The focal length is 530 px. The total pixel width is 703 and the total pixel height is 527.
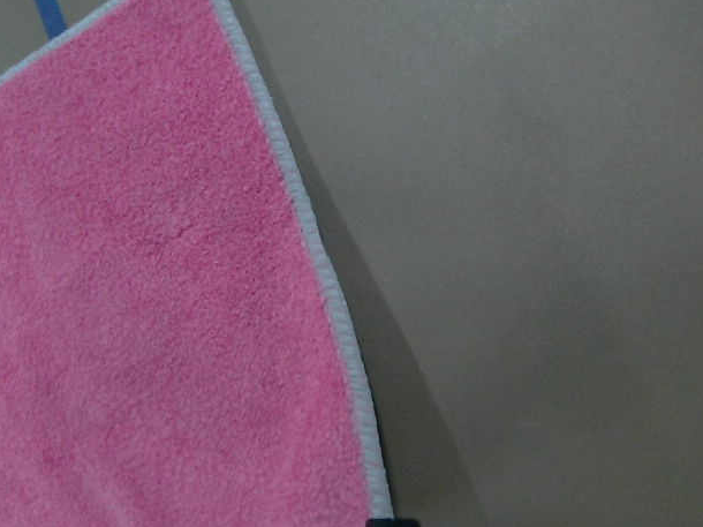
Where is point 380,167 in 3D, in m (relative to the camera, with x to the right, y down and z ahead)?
(0.010, -0.034, 0.187)

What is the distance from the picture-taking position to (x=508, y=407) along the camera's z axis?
0.169 metres

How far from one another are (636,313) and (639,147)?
0.169ft

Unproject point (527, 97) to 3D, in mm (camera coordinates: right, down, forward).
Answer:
(58, -55, 176)

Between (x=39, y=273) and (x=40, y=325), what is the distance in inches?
0.85

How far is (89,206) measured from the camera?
21.7 cm

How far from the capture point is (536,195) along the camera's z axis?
173mm

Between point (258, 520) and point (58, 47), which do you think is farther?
point (58, 47)

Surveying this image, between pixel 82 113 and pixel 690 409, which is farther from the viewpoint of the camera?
pixel 82 113

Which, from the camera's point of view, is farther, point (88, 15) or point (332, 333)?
point (88, 15)

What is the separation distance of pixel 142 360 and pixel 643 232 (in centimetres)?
18.1

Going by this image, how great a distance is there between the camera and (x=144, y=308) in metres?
0.206

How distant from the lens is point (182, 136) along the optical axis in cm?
20.8

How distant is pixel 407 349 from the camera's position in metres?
0.179

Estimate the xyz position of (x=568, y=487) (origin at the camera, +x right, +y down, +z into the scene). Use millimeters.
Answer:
(66, 68, 163)

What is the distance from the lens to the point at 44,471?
0.695 ft

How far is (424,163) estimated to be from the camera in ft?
0.601

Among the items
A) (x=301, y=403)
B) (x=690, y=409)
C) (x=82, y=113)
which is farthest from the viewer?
(x=82, y=113)

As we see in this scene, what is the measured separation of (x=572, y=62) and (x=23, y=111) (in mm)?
223

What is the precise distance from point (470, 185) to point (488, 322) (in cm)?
4.6

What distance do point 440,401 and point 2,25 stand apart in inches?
9.92

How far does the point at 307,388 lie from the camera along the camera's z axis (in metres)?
0.186

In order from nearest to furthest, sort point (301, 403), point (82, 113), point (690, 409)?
point (690, 409) → point (301, 403) → point (82, 113)
